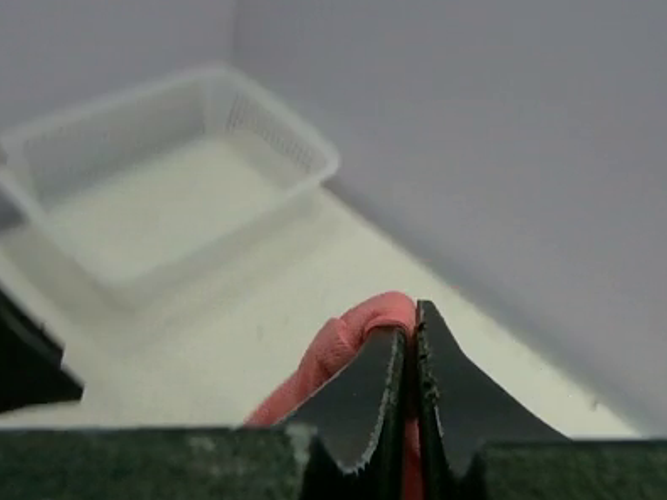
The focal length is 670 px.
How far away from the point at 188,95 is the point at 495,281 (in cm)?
51.5

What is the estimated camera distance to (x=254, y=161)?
99.5 centimetres

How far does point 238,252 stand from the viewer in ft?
3.034

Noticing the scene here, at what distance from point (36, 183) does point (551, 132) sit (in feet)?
2.055

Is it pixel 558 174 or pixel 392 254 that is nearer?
pixel 558 174

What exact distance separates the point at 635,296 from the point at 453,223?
0.798 ft

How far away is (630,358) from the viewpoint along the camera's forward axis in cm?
76.4

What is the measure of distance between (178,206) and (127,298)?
178 mm

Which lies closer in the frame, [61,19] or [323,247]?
[61,19]

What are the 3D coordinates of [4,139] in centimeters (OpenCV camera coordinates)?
(-38.2, -13.1, 82.2)

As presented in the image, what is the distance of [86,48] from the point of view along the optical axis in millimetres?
832

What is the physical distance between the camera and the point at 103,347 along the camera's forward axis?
0.801 m

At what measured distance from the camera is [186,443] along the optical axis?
0.036m

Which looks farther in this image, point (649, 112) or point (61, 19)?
point (61, 19)

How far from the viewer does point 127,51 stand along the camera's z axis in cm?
88.1

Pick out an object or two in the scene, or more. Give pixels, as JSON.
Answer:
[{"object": "red cloth", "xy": [348, 342]}]

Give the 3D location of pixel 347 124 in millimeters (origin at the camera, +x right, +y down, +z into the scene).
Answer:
(19, -170, 893)

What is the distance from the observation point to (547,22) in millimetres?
638
